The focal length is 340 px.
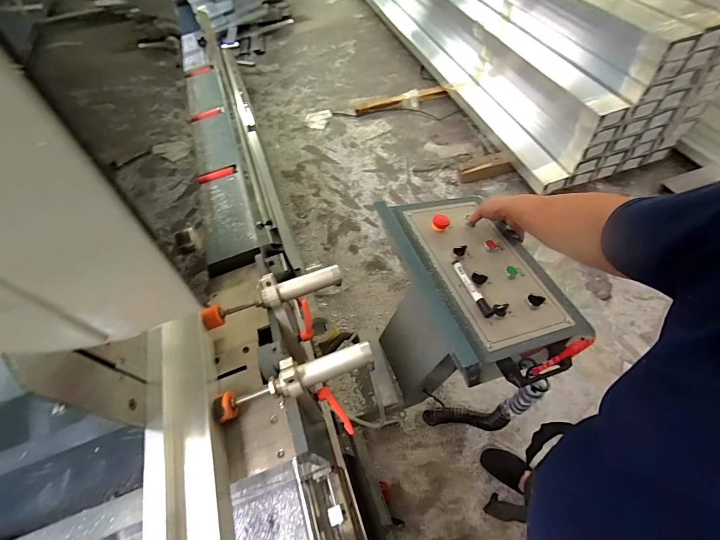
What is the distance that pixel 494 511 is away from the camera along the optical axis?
47.7 centimetres

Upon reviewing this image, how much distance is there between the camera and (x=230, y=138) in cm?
99.4

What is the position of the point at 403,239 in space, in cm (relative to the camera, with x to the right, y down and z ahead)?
(8.9, -6.1, 68.7)

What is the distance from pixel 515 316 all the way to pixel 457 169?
177.1cm

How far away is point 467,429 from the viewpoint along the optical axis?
1.30m

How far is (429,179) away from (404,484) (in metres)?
1.71

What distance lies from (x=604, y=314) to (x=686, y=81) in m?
1.15

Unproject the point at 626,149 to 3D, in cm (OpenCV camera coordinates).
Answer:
(141.8, -64.3, 179.4)

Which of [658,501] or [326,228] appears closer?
[658,501]

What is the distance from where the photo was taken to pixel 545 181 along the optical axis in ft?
6.46

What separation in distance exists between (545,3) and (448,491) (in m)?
2.35

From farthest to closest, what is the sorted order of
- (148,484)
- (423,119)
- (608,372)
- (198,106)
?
(423,119)
(608,372)
(198,106)
(148,484)

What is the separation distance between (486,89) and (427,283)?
237.0cm

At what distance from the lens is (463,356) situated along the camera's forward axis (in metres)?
0.54

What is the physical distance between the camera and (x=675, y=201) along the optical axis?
319 mm

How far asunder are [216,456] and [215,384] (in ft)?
0.39

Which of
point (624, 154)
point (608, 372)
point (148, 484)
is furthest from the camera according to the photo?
point (624, 154)

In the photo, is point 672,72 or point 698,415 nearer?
point 698,415

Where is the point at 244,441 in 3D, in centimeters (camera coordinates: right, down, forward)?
(-17.7, 26.2, 51.7)

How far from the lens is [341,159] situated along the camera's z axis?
7.975ft

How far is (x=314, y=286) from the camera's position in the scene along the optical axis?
0.63 metres

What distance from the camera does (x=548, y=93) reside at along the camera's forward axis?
1931 mm

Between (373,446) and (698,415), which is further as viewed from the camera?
(373,446)
